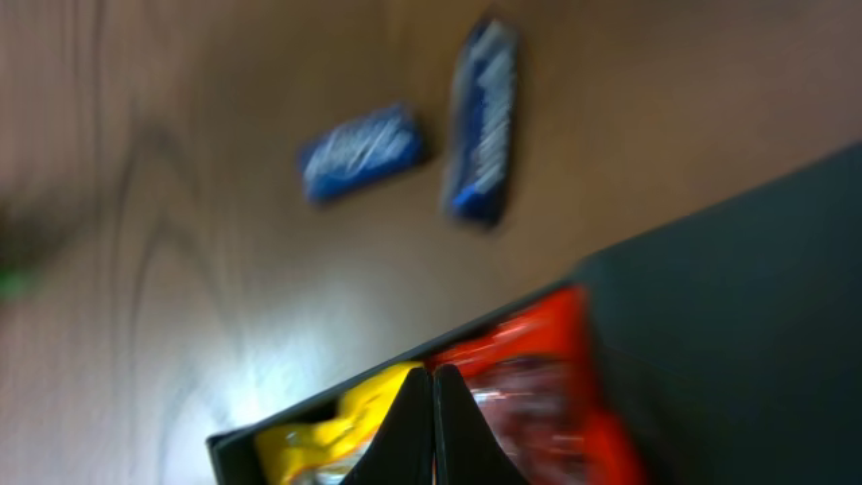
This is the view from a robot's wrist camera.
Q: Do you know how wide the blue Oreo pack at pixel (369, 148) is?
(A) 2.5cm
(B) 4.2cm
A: (B) 4.2cm
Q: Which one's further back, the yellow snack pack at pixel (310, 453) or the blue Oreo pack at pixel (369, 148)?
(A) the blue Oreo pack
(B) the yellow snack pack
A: (A) the blue Oreo pack
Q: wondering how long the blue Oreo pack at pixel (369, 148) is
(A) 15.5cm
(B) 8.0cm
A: (B) 8.0cm
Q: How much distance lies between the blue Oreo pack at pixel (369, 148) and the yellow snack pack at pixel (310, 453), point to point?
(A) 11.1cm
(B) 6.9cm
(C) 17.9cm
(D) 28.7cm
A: (C) 17.9cm
